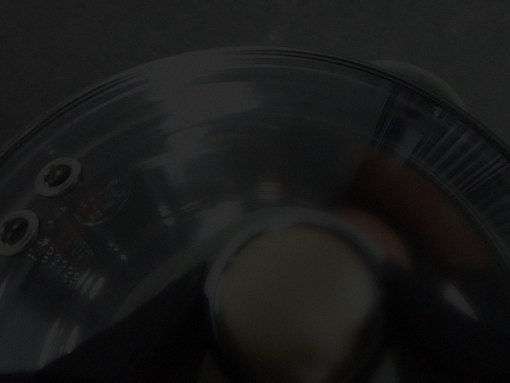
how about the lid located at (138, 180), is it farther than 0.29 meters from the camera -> no
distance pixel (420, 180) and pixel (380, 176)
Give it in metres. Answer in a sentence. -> Pixel (380, 176) lies at a distance from pixel (420, 180) of about 0.016 meters.
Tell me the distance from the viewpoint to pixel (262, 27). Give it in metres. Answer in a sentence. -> Pixel (262, 27) is at a depth of 0.401 meters.
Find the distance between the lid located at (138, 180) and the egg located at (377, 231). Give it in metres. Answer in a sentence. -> Measured in 3D, the distance from the lid located at (138, 180) to the egg located at (377, 231) is 0.099 meters.
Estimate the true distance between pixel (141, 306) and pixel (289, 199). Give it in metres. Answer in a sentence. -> From pixel (141, 306) to pixel (289, 199) it is 0.113 meters.
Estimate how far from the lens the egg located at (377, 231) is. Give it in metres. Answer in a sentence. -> The estimated depth of the egg located at (377, 231) from the camera is 0.195 meters.
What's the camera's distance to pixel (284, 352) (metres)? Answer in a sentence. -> Pixel (284, 352) is at a depth of 0.106 meters.
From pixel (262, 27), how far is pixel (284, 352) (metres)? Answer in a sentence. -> Taking depth into account, pixel (262, 27) and pixel (284, 352) are 0.341 meters apart.
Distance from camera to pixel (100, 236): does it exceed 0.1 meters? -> yes
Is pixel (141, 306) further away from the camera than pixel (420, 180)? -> no
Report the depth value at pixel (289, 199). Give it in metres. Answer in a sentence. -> From the lens, pixel (289, 199) is about 0.211 meters away.
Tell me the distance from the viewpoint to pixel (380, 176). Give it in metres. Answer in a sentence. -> By my estimate, pixel (380, 176) is 0.199 meters from the camera.
